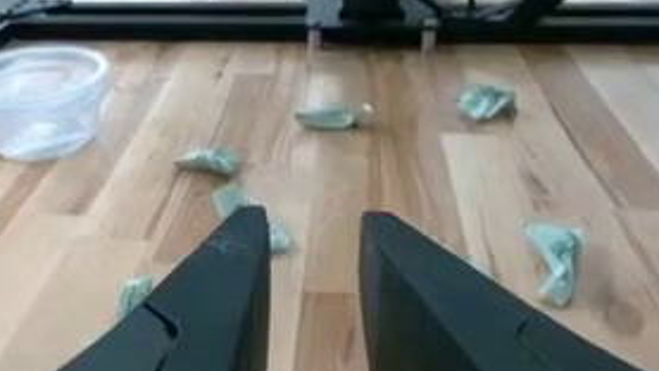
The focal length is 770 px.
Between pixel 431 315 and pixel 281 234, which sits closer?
pixel 431 315

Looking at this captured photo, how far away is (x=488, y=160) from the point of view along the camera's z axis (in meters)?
0.53

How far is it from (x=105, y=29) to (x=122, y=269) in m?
0.41

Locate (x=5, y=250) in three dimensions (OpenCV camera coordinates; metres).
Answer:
(-0.181, 0.037, 0.419)

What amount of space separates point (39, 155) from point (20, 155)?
0.01m

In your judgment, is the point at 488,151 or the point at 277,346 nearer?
the point at 277,346

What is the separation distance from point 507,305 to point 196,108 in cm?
53.8

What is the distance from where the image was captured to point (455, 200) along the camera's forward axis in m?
0.48

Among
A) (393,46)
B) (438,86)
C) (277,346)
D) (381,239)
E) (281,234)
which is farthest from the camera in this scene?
(393,46)

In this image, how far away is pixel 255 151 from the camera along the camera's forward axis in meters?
0.54

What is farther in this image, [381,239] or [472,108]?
[472,108]

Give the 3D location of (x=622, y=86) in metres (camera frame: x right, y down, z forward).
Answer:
(0.235, -0.081, 0.644)

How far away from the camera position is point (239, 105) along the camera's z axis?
0.60m

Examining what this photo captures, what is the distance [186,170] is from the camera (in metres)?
0.51

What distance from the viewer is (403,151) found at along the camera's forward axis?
538 mm

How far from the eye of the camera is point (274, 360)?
350 millimetres

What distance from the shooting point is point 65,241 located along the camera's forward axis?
1.413ft

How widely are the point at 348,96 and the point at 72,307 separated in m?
0.31

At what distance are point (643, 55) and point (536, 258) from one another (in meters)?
0.36

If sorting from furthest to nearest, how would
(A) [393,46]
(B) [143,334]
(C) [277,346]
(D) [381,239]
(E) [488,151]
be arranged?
(A) [393,46]
(E) [488,151]
(C) [277,346]
(D) [381,239]
(B) [143,334]

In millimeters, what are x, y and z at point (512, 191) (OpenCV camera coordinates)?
(111, 3, 490)

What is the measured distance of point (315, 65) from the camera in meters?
0.69

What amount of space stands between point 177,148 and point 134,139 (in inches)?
1.44
